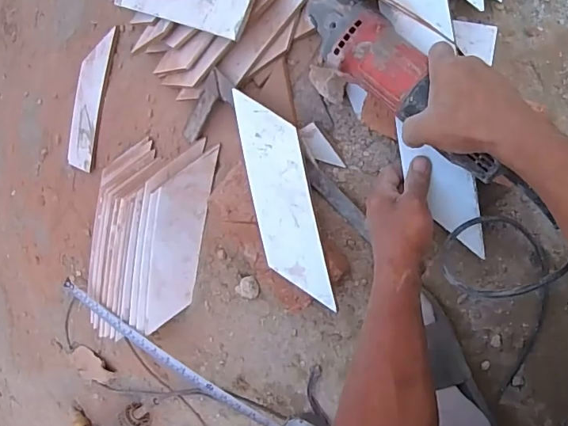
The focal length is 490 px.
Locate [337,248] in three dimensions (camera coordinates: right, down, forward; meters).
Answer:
(0.067, 0.044, 0.605)

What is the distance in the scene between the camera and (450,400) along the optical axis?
19.87 inches

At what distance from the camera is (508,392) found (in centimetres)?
52.8

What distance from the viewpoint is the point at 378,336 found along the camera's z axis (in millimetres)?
385

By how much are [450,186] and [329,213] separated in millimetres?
174

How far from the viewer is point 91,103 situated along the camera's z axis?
793 mm

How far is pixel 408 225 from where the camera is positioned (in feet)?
1.42

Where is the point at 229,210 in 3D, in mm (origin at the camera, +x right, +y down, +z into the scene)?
(-70, -4, 621)

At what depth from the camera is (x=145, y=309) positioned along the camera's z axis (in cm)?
73.5

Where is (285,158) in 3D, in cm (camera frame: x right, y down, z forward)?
(0.1, -6.2, 56.2)

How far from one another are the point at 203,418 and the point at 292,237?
43.7 centimetres

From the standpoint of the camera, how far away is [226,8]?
522 millimetres

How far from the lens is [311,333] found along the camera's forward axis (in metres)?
0.65

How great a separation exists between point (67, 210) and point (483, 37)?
77.5cm

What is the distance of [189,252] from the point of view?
71.3cm
